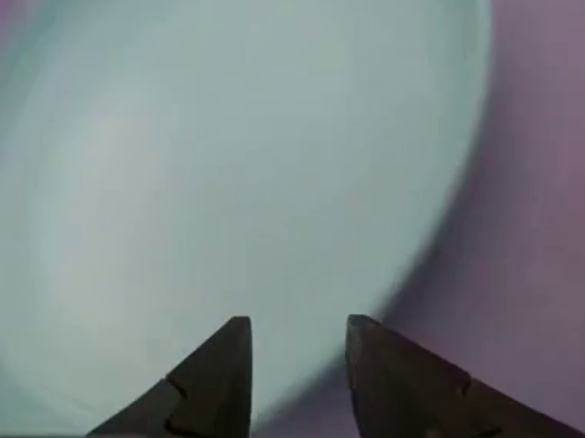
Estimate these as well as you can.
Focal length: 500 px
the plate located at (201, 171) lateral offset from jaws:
2.9 centimeters left
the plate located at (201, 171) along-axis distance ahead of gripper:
10.2 centimeters
